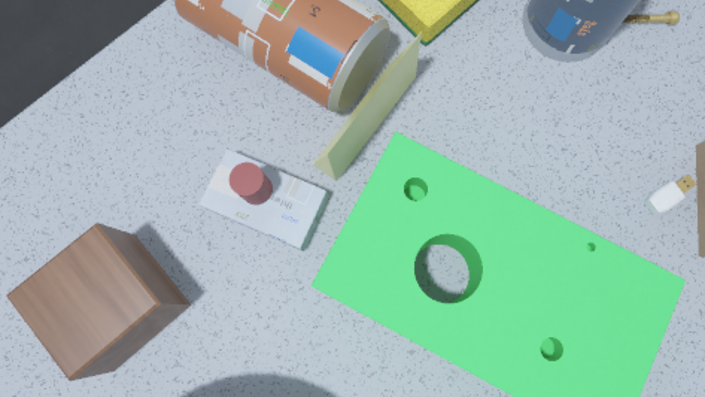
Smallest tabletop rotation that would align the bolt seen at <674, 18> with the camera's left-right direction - 1 degree
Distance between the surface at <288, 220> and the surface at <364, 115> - 80 millimetres
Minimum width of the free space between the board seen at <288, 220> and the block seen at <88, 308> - 42 millimetres
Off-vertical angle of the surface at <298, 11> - 88 degrees
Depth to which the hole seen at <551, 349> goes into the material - 18 millimetres
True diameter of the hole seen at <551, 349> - 12 millimetres
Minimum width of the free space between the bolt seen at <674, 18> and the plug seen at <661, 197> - 106 millimetres
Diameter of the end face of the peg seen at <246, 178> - 19 millimetres
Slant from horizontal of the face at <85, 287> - 0 degrees
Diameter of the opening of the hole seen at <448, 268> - 37 millimetres
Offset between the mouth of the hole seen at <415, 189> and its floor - 23 millimetres
